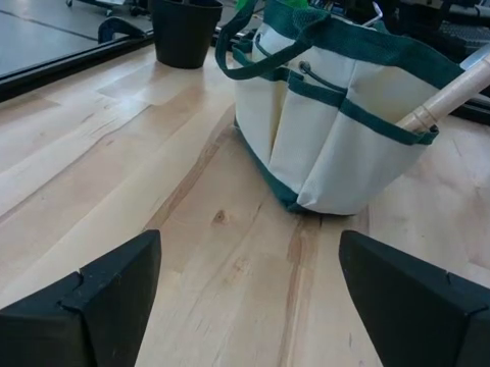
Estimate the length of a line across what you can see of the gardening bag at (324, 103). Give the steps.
True size: about 14.5 cm
Opposite edges: (291, 209), (350, 23)
Size in pixels = sqrt((350 - 291)^2 + (209 - 23)^2) = 195 px
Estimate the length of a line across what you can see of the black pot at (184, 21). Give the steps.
True size: about 9.0 cm
Opposite edges: (154, 34), (211, 34)
Size in pixels = 211 - 154 = 57 px
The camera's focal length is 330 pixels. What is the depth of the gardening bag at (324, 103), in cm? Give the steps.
Distance from the camera = focal length * true size / size in pixels = 330 * 14.5 / 195 = 24.5 cm
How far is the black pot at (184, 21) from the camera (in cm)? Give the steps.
Distance from the camera = focal length * true size / size in pixels = 330 * 9.0 / 57 = 52.1 cm
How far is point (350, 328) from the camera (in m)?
0.20
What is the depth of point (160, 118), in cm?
37.1
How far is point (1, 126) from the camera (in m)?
0.30
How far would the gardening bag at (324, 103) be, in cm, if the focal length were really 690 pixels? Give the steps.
Distance from the camera = focal length * true size / size in pixels = 690 * 14.5 / 195 = 51.3 cm
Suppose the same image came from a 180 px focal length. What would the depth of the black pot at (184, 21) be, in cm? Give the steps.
Distance from the camera = focal length * true size / size in pixels = 180 * 9.0 / 57 = 28.4 cm
